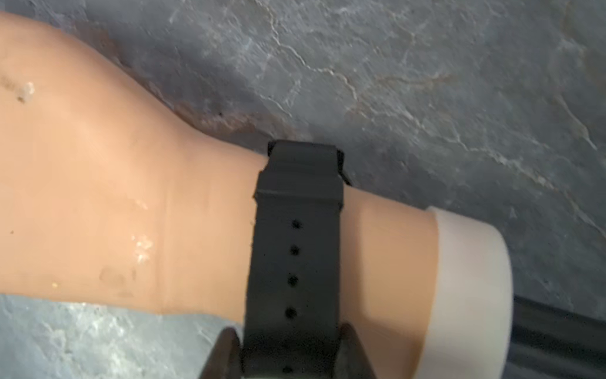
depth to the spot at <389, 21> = 15.7 centimetres
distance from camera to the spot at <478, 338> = 10.3 centimetres
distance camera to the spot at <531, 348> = 10.7 centimetres
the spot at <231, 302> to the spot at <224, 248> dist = 1.4 centimetres
